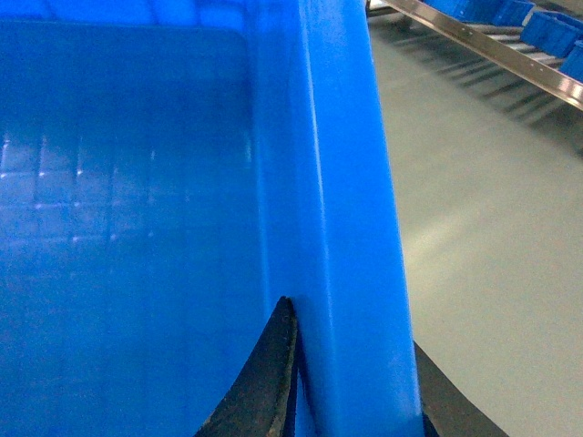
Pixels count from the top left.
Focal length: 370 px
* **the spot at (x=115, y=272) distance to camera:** 8.0 in
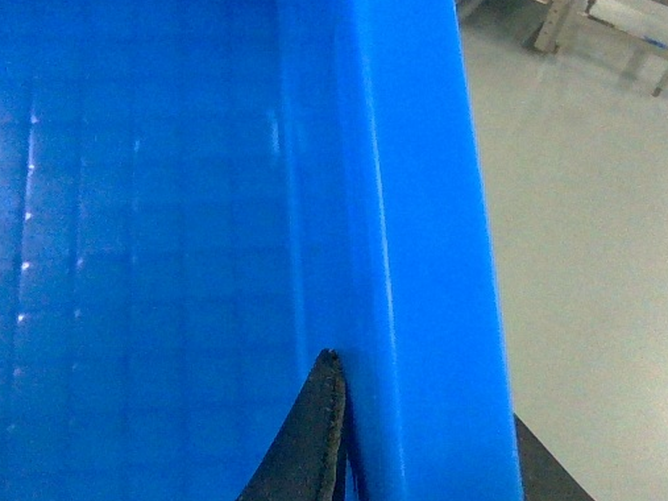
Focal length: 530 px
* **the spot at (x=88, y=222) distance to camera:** 8.5 in
